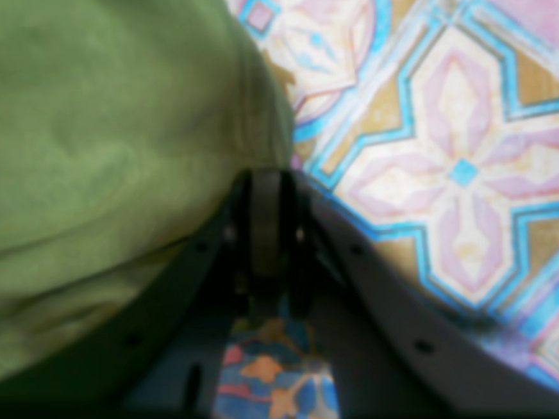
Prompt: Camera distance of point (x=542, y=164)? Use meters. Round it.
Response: 0.12 meters

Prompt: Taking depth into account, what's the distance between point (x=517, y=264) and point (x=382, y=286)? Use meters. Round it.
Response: 0.08 meters

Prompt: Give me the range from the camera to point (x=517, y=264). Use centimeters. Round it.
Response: 12 centimeters

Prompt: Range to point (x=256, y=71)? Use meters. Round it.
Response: 0.12 meters

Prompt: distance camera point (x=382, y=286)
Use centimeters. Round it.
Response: 7 centimeters

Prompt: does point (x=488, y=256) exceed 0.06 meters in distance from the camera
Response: yes

